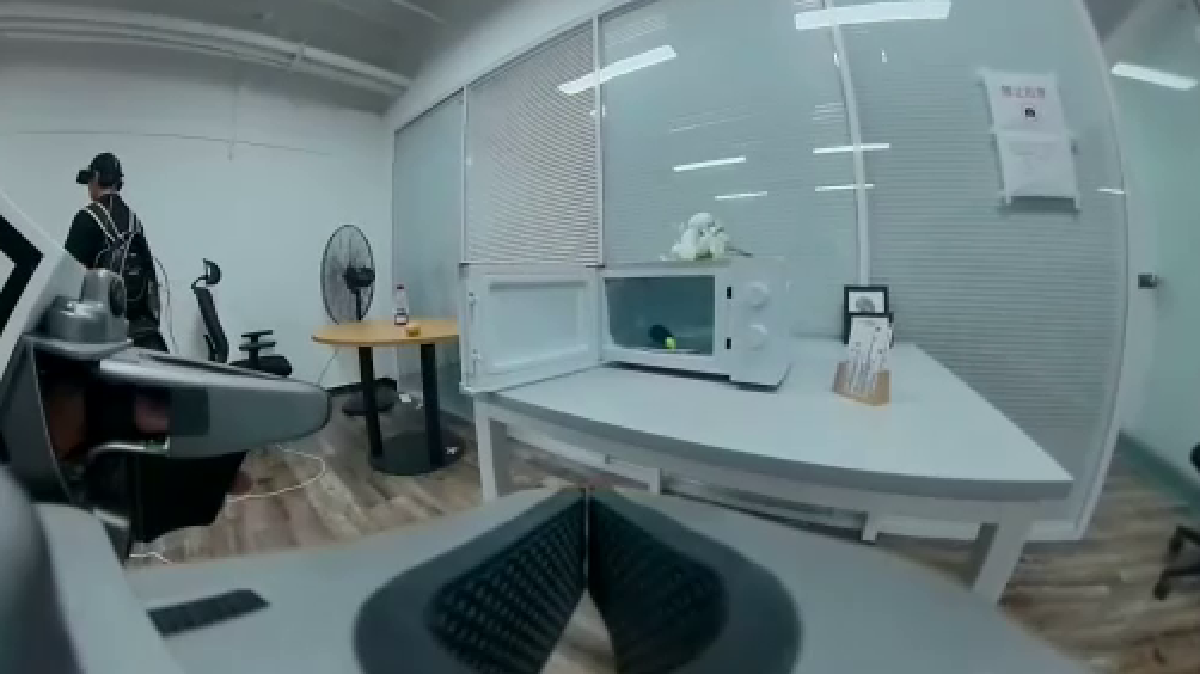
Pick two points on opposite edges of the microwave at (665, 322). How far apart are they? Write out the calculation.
Actual size ≈ 59.8 cm
Edges: (462, 328), (787, 320)
Size in the image = sqrt((787 - 462)^2 + (328 - 320)^2) = 325 px
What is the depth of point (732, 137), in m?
1.291
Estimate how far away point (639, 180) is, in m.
1.544
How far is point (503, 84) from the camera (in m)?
2.007
